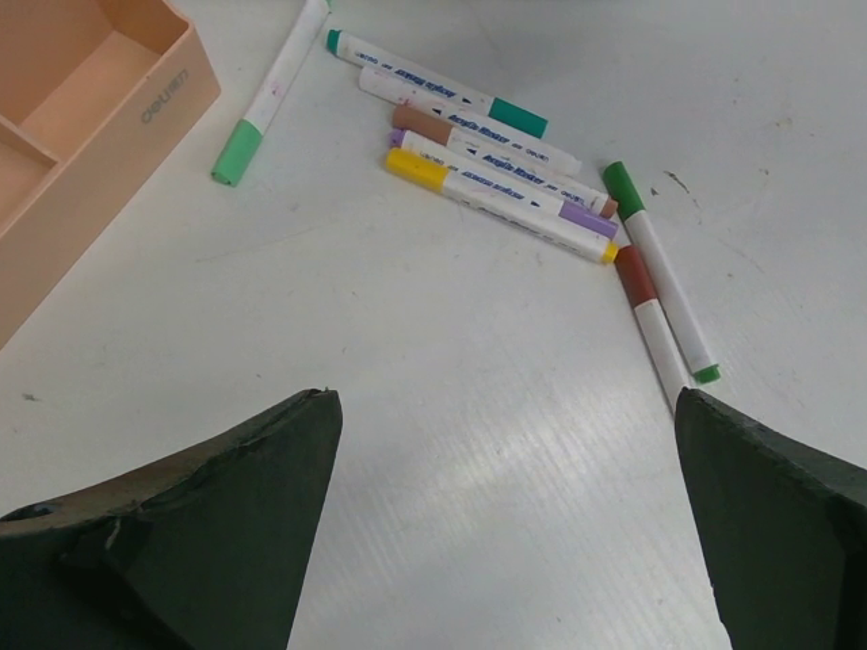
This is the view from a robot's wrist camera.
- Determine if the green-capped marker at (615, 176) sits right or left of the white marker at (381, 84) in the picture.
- right
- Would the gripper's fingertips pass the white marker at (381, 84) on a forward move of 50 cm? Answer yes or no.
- yes
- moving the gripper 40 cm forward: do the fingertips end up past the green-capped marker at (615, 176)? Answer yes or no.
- yes
